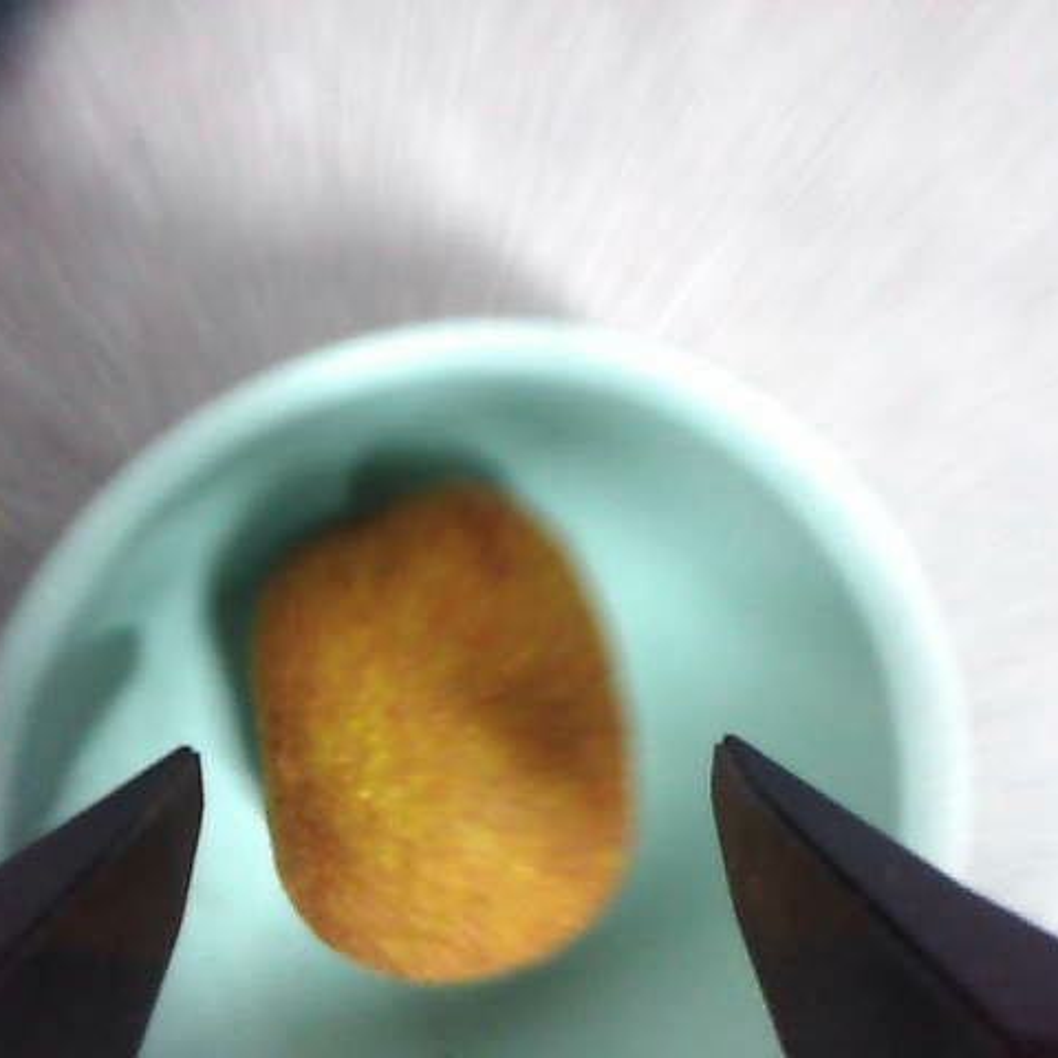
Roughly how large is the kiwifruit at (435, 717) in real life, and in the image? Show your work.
True size ≈ 6.7 cm
Edges: (390, 505), (490, 974)
Size in the image = √((490 - 390)² + (974 - 505)²) = 480 px
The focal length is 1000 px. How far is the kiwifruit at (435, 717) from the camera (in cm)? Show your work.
Distance from the camera = focal length × true size / size in the image = 1000 × 6.7 / 480 = 14.0 cm
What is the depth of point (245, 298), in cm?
16.5
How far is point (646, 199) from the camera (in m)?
0.176
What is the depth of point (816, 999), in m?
0.094
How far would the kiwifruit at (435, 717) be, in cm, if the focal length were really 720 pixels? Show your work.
Distance from the camera = focal length × true size / size in the image = 720 × 6.7 / 480 = 10.1 cm
